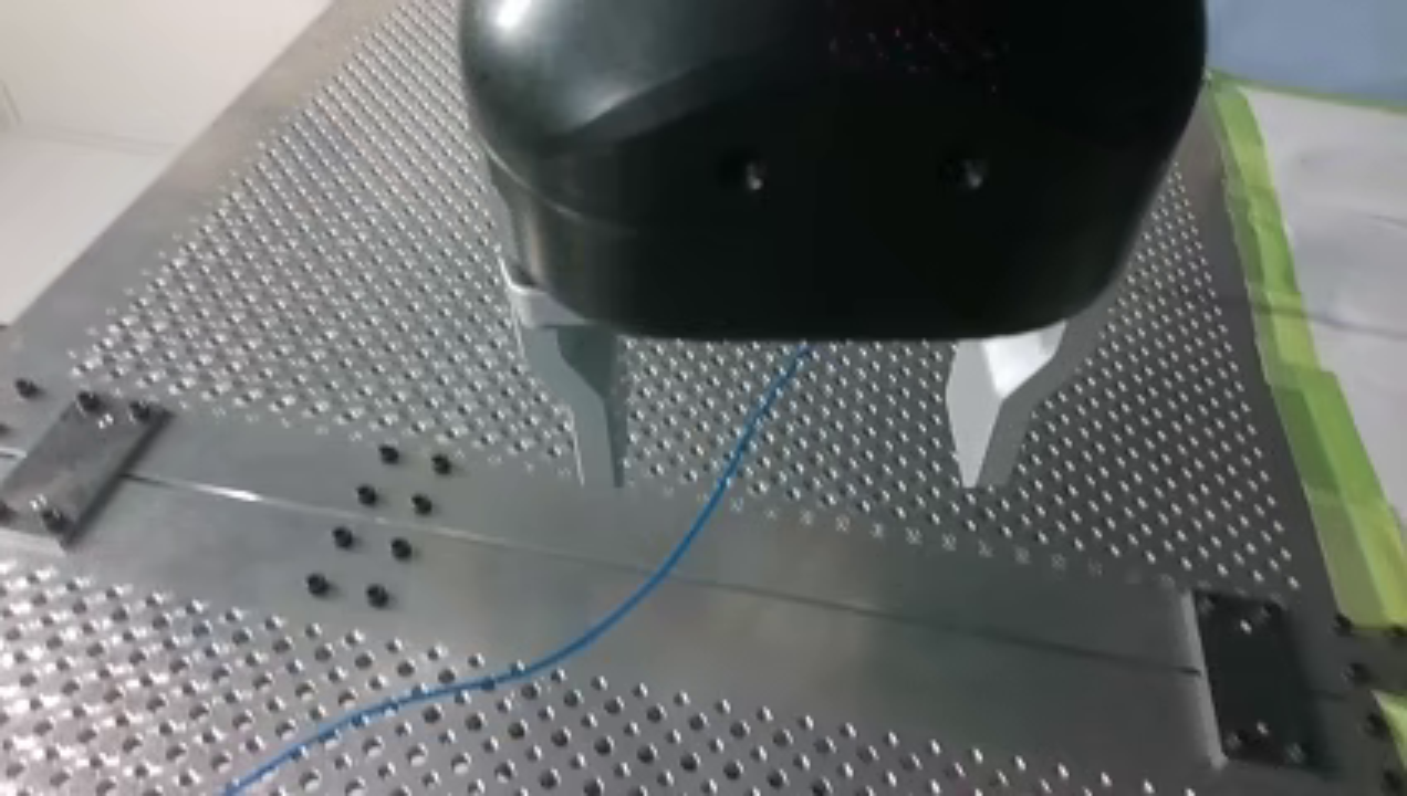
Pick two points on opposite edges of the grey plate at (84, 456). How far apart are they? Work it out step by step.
Real size ≈ 9.0 cm
Edges: (26, 528), (126, 399)
Size in pixels = √((126 − 26)² + (528 − 399)²) = 163 px
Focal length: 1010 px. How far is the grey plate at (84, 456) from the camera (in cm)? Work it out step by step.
Distance from the camera = focal length × real size ÷ size in pixels = 1010 × 9.0 ÷ 163 = 55.8 cm
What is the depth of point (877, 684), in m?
0.494
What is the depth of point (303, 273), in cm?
66.7
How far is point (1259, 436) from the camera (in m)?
0.640
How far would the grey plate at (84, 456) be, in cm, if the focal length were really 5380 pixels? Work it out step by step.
Distance from the camera = focal length × real size ÷ size in pixels = 5380 × 9.0 ÷ 163 = 297.1 cm
